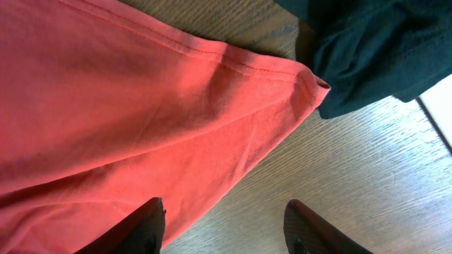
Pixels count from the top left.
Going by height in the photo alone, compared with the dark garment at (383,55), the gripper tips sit lower.
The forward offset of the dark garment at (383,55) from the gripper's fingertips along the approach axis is 7 centimetres.
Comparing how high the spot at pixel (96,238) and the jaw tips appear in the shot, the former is lower.
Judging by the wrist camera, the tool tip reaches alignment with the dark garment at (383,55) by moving up.
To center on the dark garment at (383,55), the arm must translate right.
